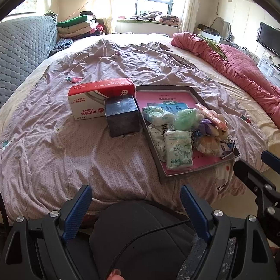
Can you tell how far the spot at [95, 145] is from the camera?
28.6 cm, roughly.
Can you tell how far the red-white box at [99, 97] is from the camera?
31.5 cm, roughly.
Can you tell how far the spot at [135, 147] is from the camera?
30.5 cm, roughly.
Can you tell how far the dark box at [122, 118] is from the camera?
29.3 cm, roughly.
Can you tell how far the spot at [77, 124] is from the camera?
33.4 cm, roughly.
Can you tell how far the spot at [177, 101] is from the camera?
41.6 cm, roughly.
